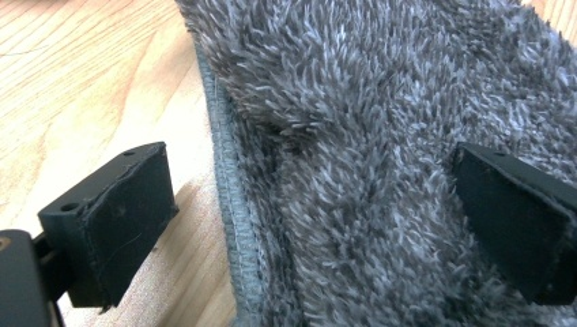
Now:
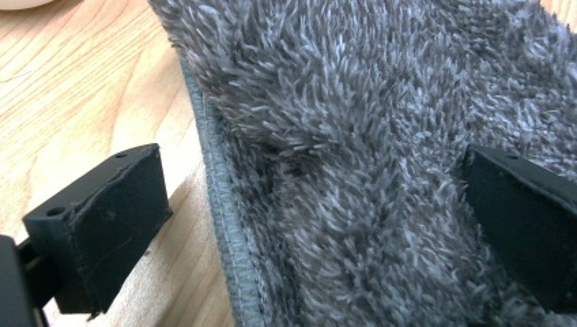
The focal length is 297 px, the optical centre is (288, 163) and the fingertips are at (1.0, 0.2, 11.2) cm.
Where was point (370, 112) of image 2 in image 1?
[364, 95]
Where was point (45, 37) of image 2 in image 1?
[64, 14]
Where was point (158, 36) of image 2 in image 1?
[171, 19]
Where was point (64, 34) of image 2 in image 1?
[82, 13]
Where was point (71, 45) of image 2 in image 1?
[88, 23]
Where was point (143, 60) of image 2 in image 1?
[156, 40]
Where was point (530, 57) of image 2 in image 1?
[522, 60]
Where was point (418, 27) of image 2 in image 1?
[419, 25]
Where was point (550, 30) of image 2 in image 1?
[542, 36]
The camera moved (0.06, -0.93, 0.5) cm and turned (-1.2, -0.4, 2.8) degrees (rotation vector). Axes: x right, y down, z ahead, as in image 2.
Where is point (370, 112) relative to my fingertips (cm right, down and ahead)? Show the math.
Match in image 1: (364, 95)
Lens distortion: small
Corrected for the turn = (364, 95) rotated by (1.2, 0.4, -2.8) degrees = (363, 85)
Disparity in y = 85 - 112 = -27 px
Pixels from centre = 85 - 163 = -78 px
Depth = (focal length · move down - pixels from centre · move ahead) / disparity = (297 · (-0.93) - (-78) · 0.5) / (-27) = (-276.21 - (-39)) / (-27) = -237.21 / (-27) = 8.8 cm
Right of the camera = (x - centre x) · depth / focal length = (370 - 288) · 8.8 / 297 = 2.4 cm
Down from the camera = (y - centre y) · depth / focal length = (112 - 163) · 8.8 / 297 = -1.5 cm
From the fingertips = (right, down, depth) - fingertips = (2.4, -1.5, 8.8) - (1.0, 0.2, 11.2) = (1.4, -1.7, -2.4) cm
Is that point where the fingertips would close? no
